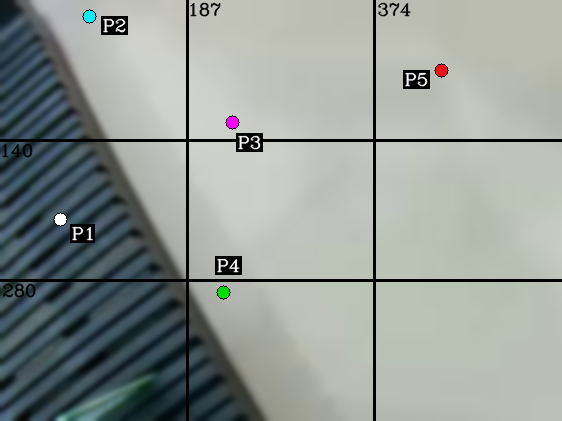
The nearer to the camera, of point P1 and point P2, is point P1.
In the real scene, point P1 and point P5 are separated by 15.8 cm, point to point.
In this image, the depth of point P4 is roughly 26.3 cm.
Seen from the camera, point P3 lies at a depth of 28.1 cm.
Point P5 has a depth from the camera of 26.5 cm.
